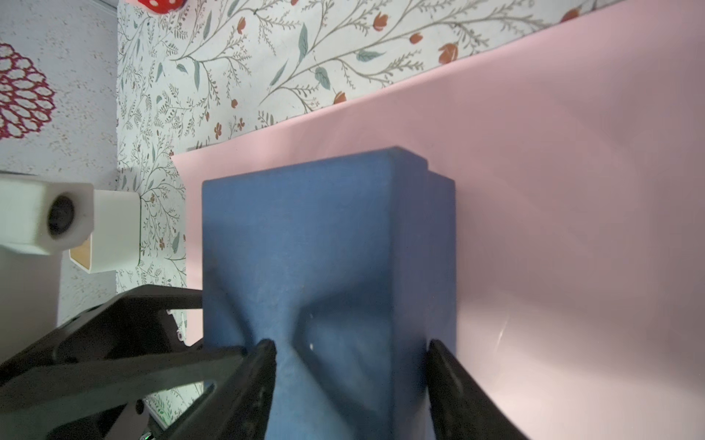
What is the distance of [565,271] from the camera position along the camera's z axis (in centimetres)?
11.2

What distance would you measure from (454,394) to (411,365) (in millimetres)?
18

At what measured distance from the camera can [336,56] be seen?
18.7 cm

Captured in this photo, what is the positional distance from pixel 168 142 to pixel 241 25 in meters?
0.204

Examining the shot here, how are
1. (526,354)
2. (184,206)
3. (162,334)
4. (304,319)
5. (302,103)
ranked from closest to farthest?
(304,319)
(526,354)
(162,334)
(302,103)
(184,206)

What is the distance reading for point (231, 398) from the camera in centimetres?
6.5

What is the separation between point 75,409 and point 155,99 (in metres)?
0.439

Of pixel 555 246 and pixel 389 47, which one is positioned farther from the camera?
pixel 389 47

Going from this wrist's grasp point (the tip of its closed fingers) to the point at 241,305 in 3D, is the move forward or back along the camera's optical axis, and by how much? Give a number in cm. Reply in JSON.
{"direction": "forward", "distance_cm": 3.0}

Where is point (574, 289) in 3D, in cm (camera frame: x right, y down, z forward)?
(10.1, 3.2, 11.0)

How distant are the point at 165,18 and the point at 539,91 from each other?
0.496m

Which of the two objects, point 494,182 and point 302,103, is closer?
point 494,182

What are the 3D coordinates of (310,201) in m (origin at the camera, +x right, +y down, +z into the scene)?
(-0.016, -0.005, 0.098)

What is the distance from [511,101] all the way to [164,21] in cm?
48.9

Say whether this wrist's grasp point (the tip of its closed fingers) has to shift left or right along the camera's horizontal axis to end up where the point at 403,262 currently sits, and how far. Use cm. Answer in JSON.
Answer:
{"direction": "right", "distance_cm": 1.8}

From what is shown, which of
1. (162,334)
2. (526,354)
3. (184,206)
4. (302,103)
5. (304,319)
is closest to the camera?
(304,319)

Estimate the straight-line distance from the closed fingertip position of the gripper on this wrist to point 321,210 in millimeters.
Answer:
53

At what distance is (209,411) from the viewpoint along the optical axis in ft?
0.201

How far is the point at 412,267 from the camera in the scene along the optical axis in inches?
3.39

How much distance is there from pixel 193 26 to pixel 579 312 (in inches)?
18.00

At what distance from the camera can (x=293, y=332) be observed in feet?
0.339

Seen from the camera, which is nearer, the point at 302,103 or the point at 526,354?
the point at 526,354

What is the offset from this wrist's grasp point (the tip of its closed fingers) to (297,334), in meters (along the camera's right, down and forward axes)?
(-0.021, -0.004, 0.008)

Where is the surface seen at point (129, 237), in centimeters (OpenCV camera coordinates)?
(-37.2, 3.7, 41.3)

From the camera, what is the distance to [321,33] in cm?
19.6

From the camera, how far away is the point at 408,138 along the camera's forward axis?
155 mm

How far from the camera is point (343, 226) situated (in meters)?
0.089
